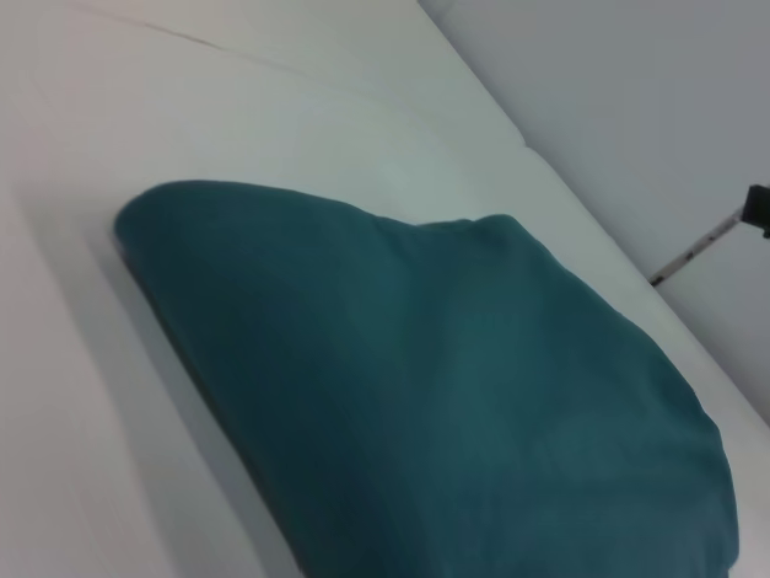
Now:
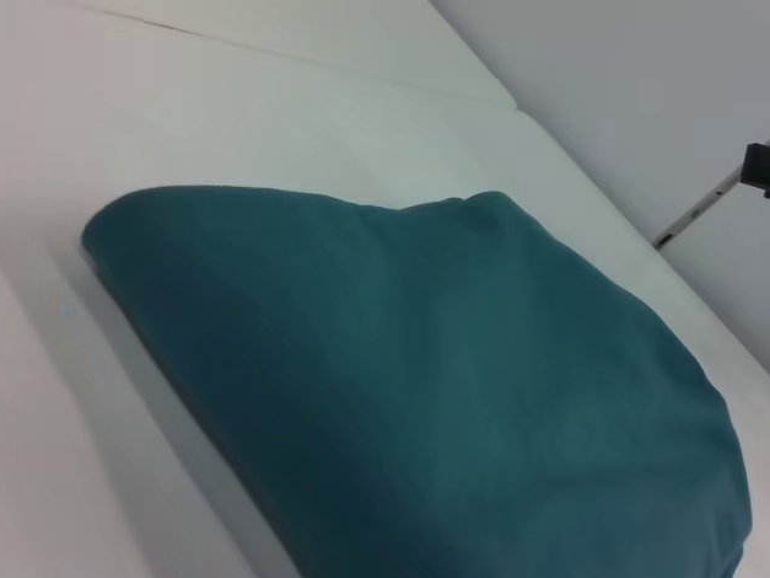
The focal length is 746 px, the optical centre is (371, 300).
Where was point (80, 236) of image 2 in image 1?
[112, 223]
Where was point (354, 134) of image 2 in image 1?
[368, 154]
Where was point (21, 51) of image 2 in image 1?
[62, 50]
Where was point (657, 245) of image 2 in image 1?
[653, 283]
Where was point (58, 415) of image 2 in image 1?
[87, 385]
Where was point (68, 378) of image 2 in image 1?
[96, 352]
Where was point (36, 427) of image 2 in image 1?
[66, 394]
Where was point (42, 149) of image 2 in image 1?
[79, 142]
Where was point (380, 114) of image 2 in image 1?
[393, 137]
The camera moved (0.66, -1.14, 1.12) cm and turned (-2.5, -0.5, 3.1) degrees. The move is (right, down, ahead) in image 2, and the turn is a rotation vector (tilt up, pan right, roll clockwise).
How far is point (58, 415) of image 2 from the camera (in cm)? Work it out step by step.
Match in image 1: (87, 385)
Lens distortion: small
Corrected for the turn = (87, 385) rotated by (2.5, 0.5, -3.1) degrees = (100, 367)
Shift in y = 367 - 415 = -48 px
Pixels from centre = 367 - 300 = 67 px
Depth = (focal length * move down - pixels from centre * move ahead) / shift = (746 * (-1.14) - 67 * 1.12) / (-48) = (-850.44 - 75.04) / (-48) = -925.48 / (-48) = 19.3 cm
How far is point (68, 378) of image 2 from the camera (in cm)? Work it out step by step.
Match in image 1: (96, 352)
Lens distortion: small
Corrected for the turn = (96, 352) rotated by (2.5, 0.5, -3.1) degrees = (106, 334)
Shift in y = 334 - 378 = -44 px
Pixels from centre = 334 - 300 = 34 px
Depth = (focal length * move down - pixels from centre * move ahead) / shift = (746 * (-1.14) - 34 * 1.12) / (-44) = (-850.44 - 38.08) / (-44) = -888.52 / (-44) = 20.2 cm
